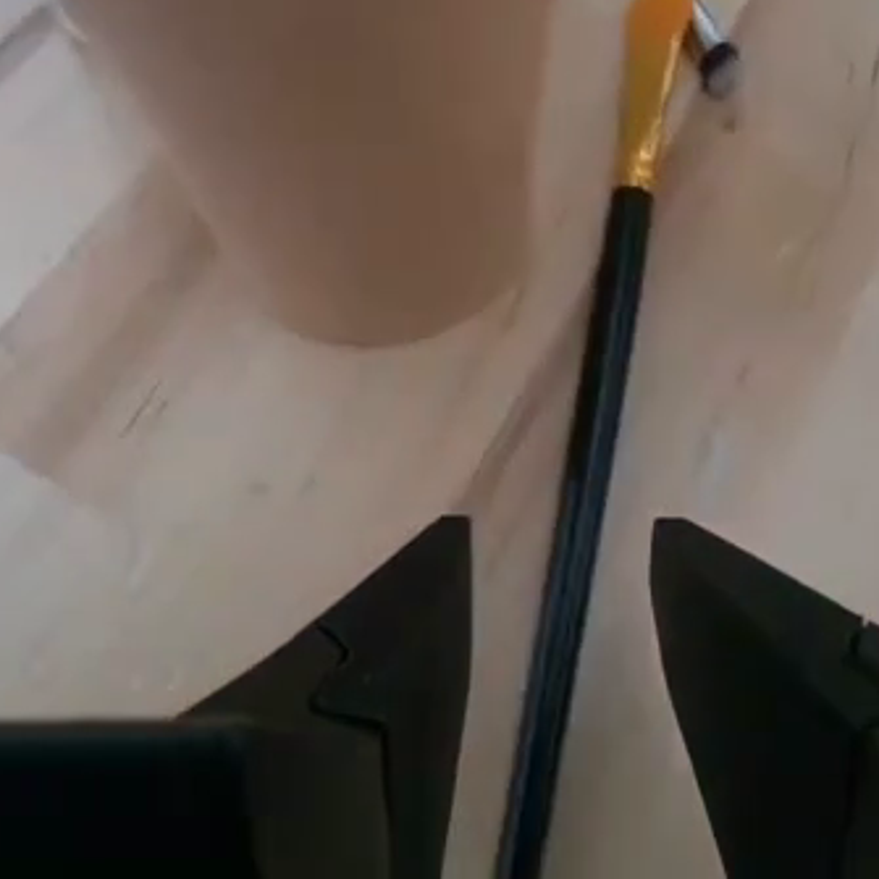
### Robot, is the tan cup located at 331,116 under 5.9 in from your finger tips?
yes

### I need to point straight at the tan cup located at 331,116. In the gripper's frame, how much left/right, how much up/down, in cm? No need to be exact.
3 cm to the left, 5 cm up

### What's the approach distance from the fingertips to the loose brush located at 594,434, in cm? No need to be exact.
4 cm

